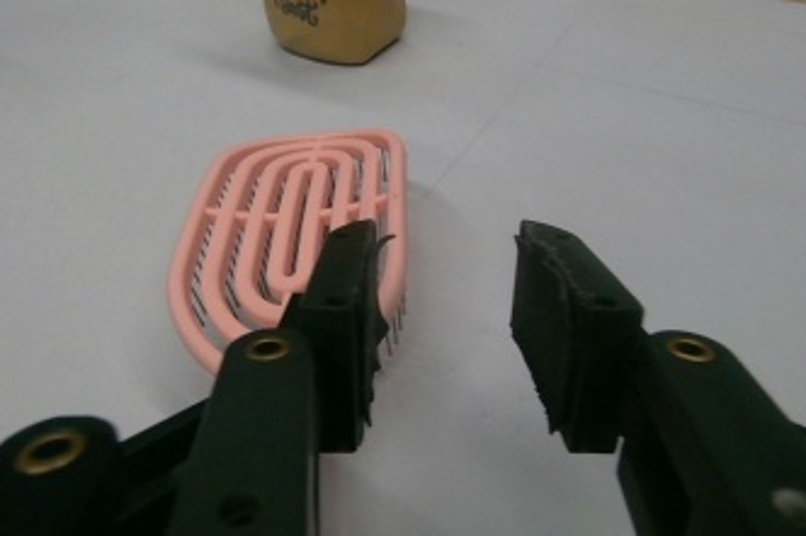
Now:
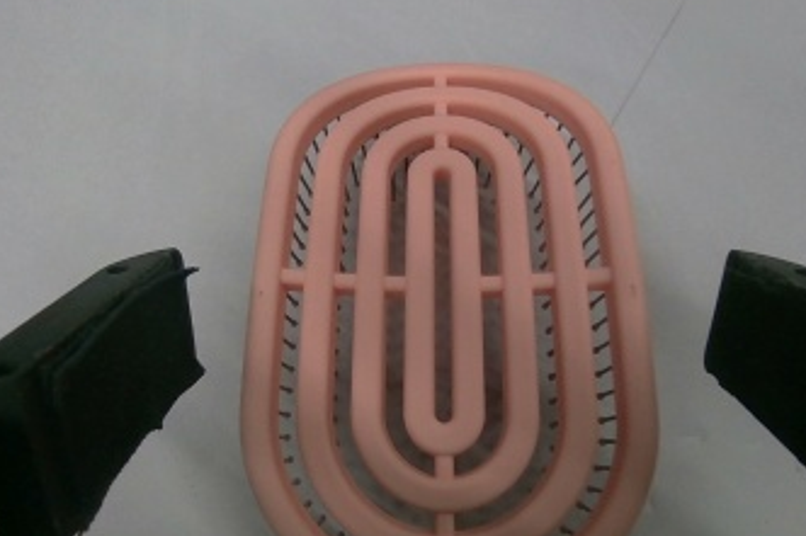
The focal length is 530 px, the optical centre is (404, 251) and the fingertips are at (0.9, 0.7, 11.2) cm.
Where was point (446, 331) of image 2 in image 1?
[300, 243]
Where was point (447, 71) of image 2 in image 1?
[325, 135]
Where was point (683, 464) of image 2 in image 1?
[474, 343]
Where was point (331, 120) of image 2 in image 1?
[249, 154]
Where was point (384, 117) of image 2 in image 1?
[282, 152]
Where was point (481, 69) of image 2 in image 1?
[346, 132]
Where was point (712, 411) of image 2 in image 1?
[494, 315]
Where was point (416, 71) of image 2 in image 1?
[306, 136]
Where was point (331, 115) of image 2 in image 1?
[248, 151]
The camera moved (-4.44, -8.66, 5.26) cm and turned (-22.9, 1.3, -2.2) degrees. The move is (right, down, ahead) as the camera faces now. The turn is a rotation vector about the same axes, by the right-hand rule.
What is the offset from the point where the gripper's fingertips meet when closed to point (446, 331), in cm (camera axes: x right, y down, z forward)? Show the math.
In image 1: (300, 243)
Lens distortion: small
With the camera's turn undone = (300, 243) rotated by (22.9, -1.3, 2.2) degrees = (282, 12)
Disparity in y = 12 - 331 = -319 px
Pixels from centre = 12 - 251 = -239 px
Depth = (focal length * move down - pixels from centre * move ahead) / disparity = (530 * (-8.66) - (-239) * 5.26) / (-319) = (-4589.8 - (-1257.14)) / (-319) = -3332.66 / (-319) = 10.4 cm
Right of the camera = (x - centre x) * depth / focal length = (446 - 404) * 10.4 / 530 = 0.8 cm
Down from the camera = (y - centre y) * depth / focal length = (331 - 251) * 10.4 / 530 = 1.6 cm
Offset = (right, down, depth) - fingertips = (0.8, 1.6, 10.4) - (0.9, 0.7, 11.2) = (-0.1, 0.9, -0.8) cm
Between the fingers? yes
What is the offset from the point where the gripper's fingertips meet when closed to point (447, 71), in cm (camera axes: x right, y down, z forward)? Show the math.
In image 1: (325, 135)
Lens distortion: small
With the camera's turn undone = (325, 135) rotated by (22.9, -1.3, 2.2) degrees = (306, -129)
Disparity in y = -129 - 71 = -200 px
Pixels from centre = -129 - 251 = -380 px
Depth = (focal length * move down - pixels from centre * move ahead) / disparity = (530 * (-8.66) - (-380) * 5.26) / (-200) = (-4589.8 - (-1998.8)) / (-200) = -2591 / (-200) = 13.0 cm
Right of the camera = (x - centre x) * depth / focal length = (447 - 404) * 13.0 / 530 = 1.1 cm
Down from the camera = (y - centre y) * depth / focal length = (71 - 251) * 13.0 / 530 = -4.4 cm
Offset = (right, down, depth) - fingertips = (1.1, -4.4, 13.0) - (0.9, 0.7, 11.2) = (0.2, -5.1, 1.8) cm
Between the fingers? no
